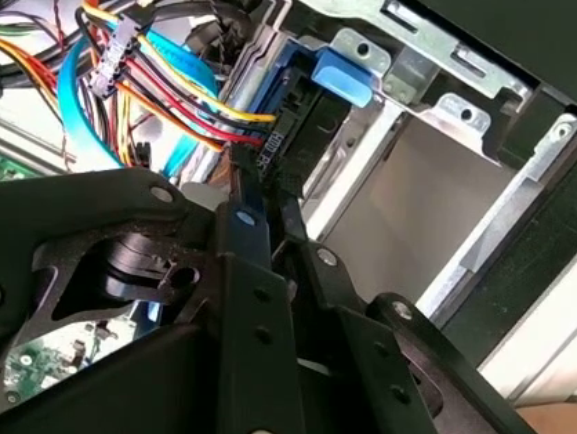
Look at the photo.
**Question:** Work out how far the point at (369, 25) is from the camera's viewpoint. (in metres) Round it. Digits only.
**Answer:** 0.15

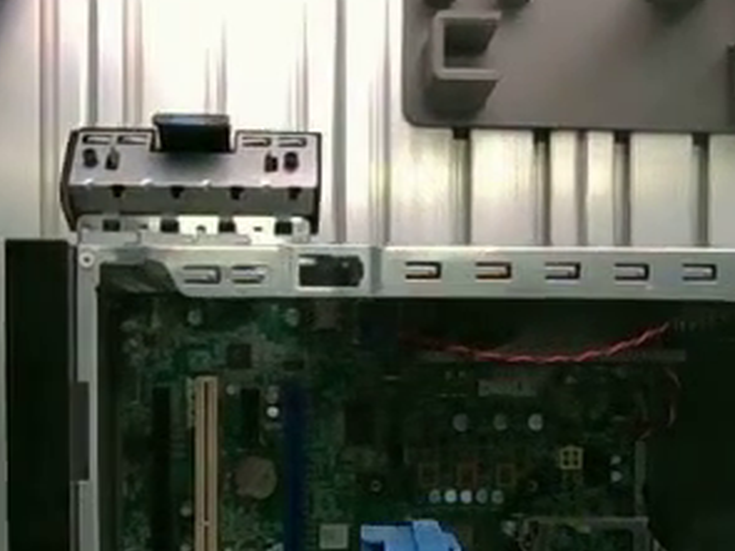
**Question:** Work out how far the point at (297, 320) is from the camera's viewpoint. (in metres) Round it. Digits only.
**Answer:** 0.46

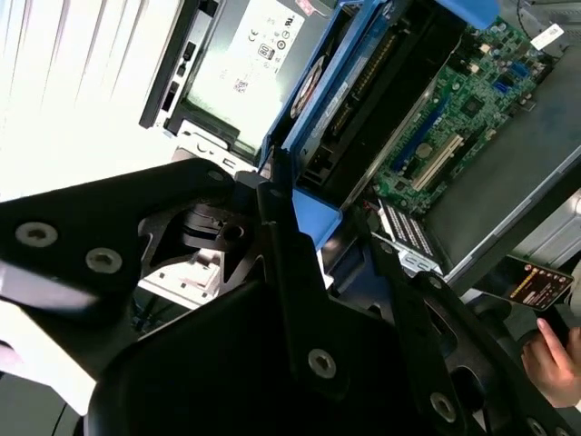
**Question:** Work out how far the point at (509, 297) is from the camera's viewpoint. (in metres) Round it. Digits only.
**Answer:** 0.58

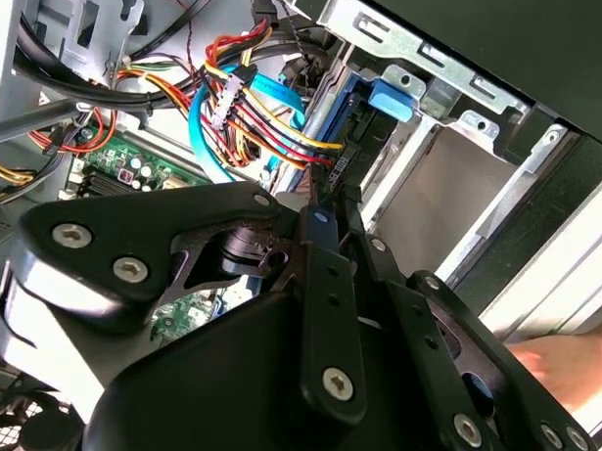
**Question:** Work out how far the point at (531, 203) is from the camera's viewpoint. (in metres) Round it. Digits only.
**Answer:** 0.15

